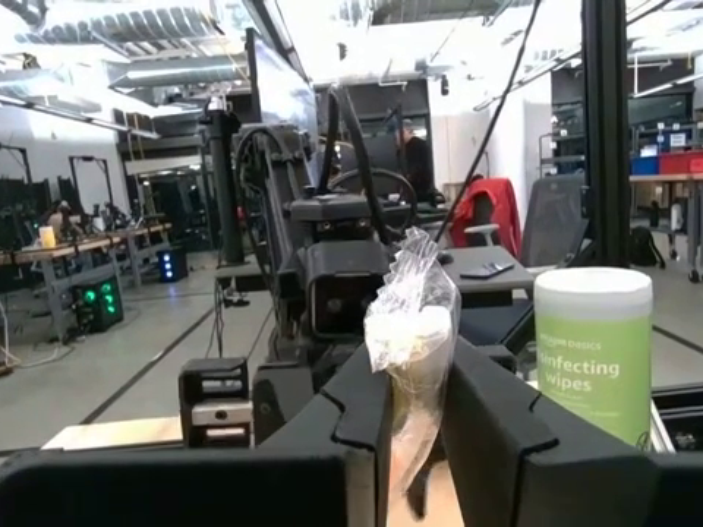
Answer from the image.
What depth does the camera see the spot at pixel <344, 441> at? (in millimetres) 60mm
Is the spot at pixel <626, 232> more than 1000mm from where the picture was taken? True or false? false
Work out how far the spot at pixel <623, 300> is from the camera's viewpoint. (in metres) 0.412m
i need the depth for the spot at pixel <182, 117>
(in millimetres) 6016mm
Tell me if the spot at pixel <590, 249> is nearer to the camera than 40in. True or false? true
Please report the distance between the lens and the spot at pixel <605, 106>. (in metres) 0.493m
